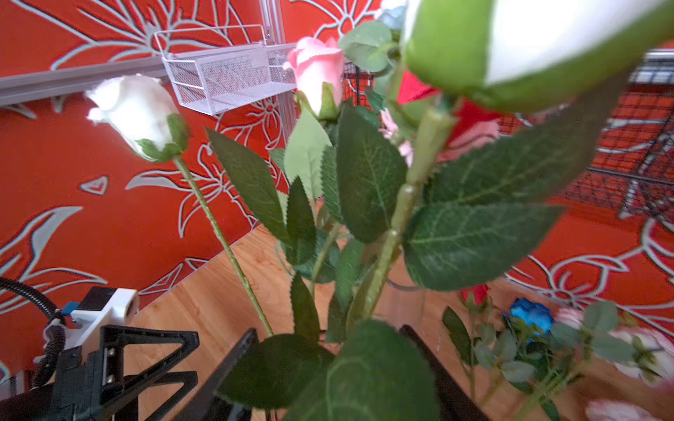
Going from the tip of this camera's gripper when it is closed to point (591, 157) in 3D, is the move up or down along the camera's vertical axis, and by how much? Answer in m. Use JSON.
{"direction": "up", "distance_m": 0.062}

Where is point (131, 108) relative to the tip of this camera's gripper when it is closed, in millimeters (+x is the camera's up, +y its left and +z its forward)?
(108, 127, 59)

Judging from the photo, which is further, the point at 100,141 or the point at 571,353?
the point at 100,141

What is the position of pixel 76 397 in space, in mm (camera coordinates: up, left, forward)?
(-141, 196, 182)

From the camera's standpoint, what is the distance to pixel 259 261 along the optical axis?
61.0 centimetres

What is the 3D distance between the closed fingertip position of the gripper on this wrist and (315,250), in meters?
0.07

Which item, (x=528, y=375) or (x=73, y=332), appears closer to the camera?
(x=73, y=332)

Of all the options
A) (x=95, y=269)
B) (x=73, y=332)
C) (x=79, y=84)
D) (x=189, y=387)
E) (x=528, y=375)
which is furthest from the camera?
(x=95, y=269)

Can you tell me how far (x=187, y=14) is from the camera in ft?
1.59

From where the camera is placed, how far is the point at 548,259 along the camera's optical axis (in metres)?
0.47

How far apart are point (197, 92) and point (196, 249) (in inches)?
15.67

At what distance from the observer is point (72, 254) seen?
0.45 metres

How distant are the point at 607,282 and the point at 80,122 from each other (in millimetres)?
967

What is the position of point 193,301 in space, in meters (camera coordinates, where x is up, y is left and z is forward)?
(-0.207, 0.306, 0.533)

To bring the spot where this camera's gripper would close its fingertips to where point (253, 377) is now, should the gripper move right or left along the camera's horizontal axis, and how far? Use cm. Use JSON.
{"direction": "left", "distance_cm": 2.0}

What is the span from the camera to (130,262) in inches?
20.97

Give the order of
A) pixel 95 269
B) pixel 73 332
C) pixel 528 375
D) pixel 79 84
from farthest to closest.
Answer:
pixel 95 269
pixel 79 84
pixel 528 375
pixel 73 332

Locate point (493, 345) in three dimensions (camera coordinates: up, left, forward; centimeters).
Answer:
(-23.3, -28.8, 41.2)

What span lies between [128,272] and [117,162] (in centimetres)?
23.8

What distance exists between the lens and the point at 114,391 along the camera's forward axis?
188 millimetres

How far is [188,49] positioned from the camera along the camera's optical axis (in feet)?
1.65

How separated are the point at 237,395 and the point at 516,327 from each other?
511 millimetres

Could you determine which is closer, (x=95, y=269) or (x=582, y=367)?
(x=582, y=367)

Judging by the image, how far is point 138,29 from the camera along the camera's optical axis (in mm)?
435

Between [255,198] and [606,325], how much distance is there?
0.53 metres

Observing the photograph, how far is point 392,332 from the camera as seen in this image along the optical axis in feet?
0.21

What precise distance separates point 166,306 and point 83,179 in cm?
28.8
